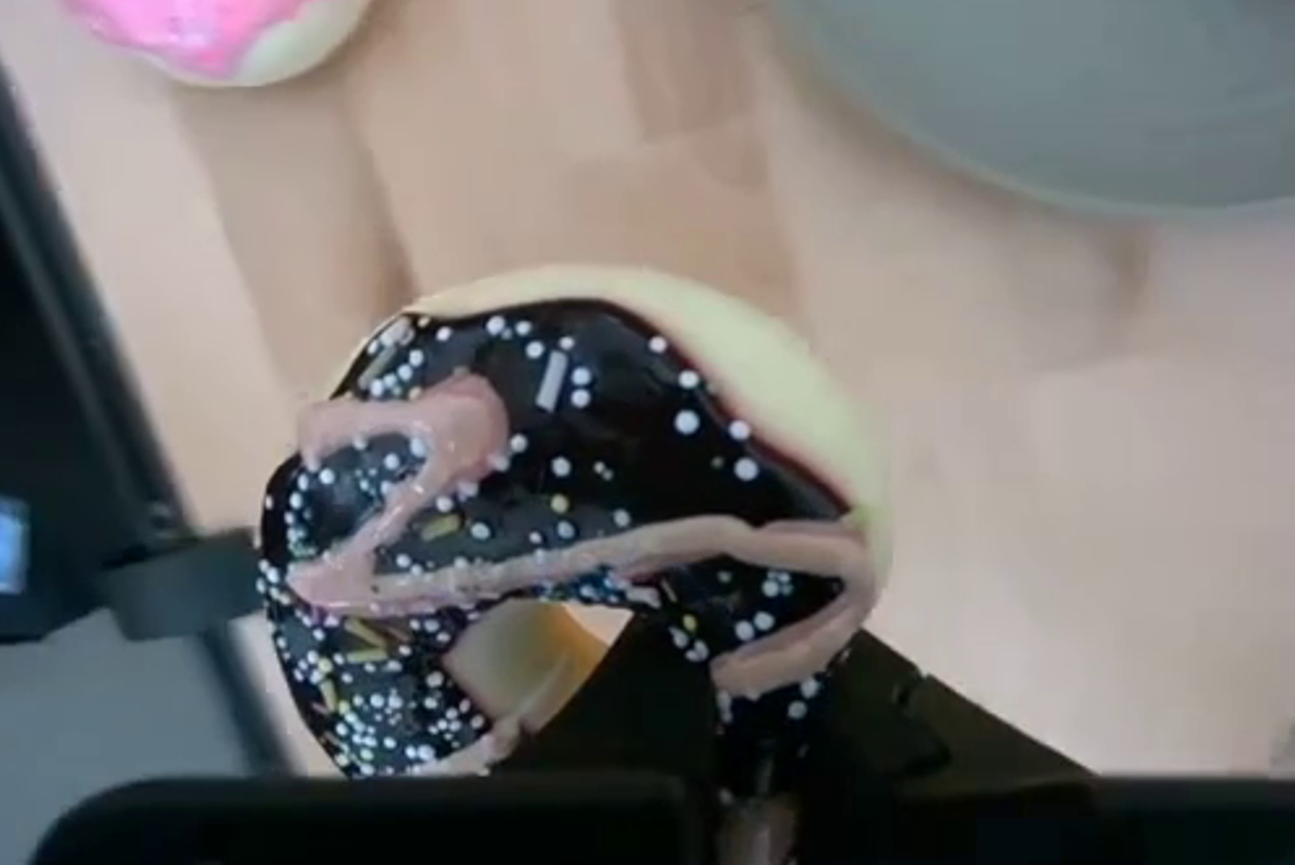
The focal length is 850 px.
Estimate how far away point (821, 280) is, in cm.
20.1
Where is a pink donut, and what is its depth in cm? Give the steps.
Position in the image: (228, 32)
Opposite edges: (97, 33), (348, 33)
Size in pixels = 348 − 97 = 251 px
True size ≈ 5.3 cm
Depth = focal length × true size ÷ size in pixels = 850 × 5.3 ÷ 251 = 17.9 cm
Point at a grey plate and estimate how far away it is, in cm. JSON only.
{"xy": [1116, 95], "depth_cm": 17.1}
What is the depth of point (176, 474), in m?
0.248
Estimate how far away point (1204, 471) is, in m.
0.199
